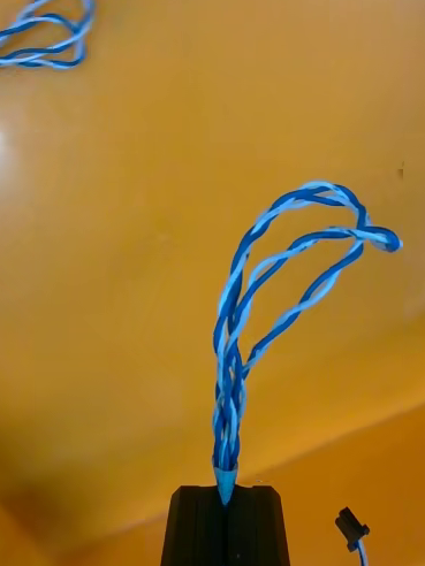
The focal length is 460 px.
Prompt: Please tell me whether the surface at (271,502) or the surface at (411,482) is farther from the camera.
Response: surface at (411,482)

Prompt: From the camera, how far is the surface at (40,31) in cm? No need to be exact.
Response: 14

Prompt: What is the distance between the camera and the surface at (323,45) in cm? No need to be exact.
Response: 15

Prompt: Which sits further from the lens, the surface at (96,4) or the surface at (52,364)?
Response: surface at (52,364)

Prompt: Camera distance of the surface at (23,422) in cm? No need to be exact.
Response: 20

Prompt: Compute the norm of the vector from the surface at (52,364) to the surface at (23,422). I need it in cm. No need to be exact.
Response: 3

